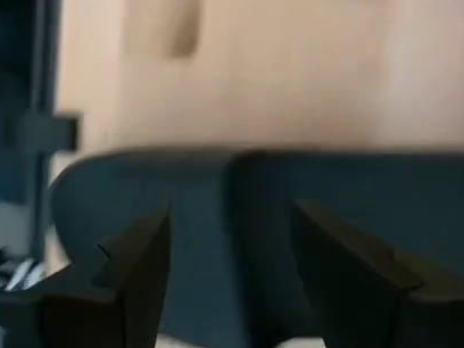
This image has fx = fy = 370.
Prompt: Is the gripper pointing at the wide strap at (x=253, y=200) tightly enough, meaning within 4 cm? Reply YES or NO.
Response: YES

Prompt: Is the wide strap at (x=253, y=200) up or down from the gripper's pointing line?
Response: down

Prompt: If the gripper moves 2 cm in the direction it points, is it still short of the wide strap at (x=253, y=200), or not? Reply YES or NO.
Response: YES

